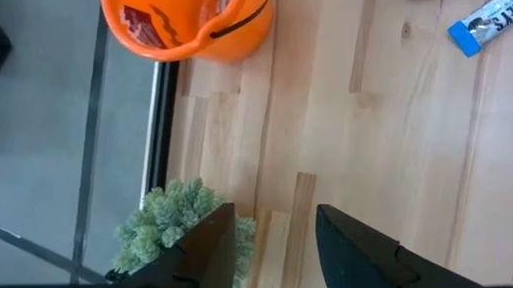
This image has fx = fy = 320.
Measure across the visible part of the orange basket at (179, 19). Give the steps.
Real size ~ 17.2 cm
Edges: (107, 20), (271, 20)
Size in pixels = 271 - 107 = 164 px
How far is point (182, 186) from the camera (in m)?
0.354
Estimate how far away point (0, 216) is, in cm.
200.1
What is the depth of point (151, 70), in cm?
149.7
